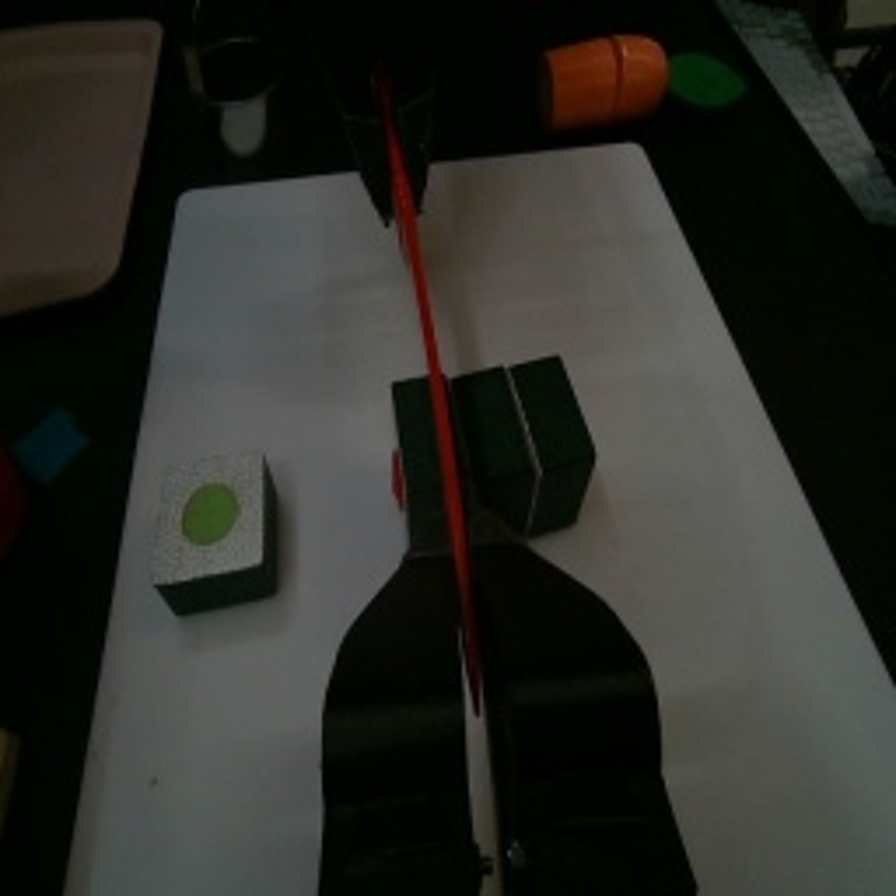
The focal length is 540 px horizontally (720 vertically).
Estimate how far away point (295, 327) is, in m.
0.238
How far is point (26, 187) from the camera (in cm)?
28.2
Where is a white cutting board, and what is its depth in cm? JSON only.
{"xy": [288, 323], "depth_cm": 24.0}
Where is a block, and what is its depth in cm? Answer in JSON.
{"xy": [215, 533], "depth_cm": 17.6}
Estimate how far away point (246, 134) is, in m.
0.285
